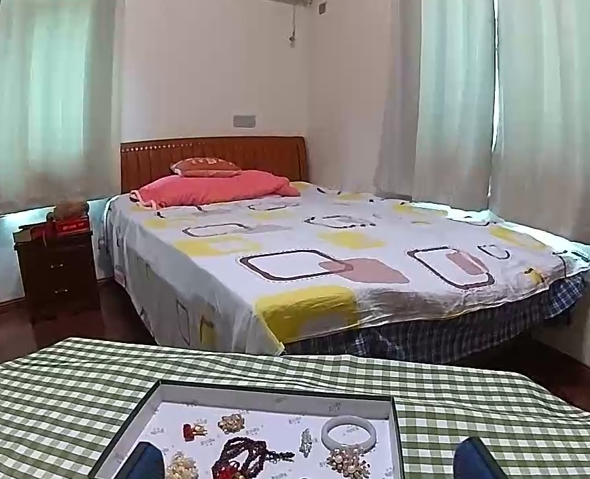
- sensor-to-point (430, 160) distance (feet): 6.7
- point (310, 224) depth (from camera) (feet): 5.1
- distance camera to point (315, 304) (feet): 2.6
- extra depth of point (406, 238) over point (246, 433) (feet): 3.0
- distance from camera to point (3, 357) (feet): 5.4
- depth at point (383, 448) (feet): 1.5
